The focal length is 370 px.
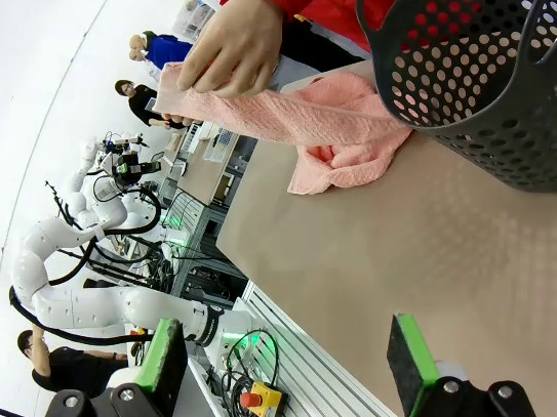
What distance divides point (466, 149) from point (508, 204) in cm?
15.6

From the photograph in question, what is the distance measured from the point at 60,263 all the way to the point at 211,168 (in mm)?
1780

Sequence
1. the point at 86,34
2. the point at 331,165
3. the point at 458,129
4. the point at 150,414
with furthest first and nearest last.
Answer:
the point at 86,34
the point at 331,165
the point at 458,129
the point at 150,414

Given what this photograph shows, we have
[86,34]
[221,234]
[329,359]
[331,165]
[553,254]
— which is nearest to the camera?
[553,254]

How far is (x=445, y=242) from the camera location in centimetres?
46.8

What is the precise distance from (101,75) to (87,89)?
18.2 cm

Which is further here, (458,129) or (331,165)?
(331,165)

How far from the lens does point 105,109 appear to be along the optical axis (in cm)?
312.0

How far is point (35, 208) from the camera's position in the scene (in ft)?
9.849

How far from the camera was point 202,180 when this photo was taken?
2.270 metres

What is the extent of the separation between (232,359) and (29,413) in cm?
326.1

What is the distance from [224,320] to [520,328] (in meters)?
0.862

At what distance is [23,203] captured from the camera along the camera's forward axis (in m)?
2.936

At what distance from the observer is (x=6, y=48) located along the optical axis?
2555mm

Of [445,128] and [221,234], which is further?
[221,234]

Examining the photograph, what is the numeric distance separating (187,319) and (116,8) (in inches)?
126.88

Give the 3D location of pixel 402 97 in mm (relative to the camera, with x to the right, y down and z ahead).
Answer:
(137, -123, 383)

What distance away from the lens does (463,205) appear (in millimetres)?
463

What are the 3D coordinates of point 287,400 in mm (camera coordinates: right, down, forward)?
(24, 473, 832)

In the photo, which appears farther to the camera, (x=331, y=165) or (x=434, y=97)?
(x=331, y=165)

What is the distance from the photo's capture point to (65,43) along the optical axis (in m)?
2.807

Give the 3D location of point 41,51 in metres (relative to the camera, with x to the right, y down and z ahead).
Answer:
(-2.180, -1.485, 2.726)

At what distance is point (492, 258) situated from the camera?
39.5 centimetres
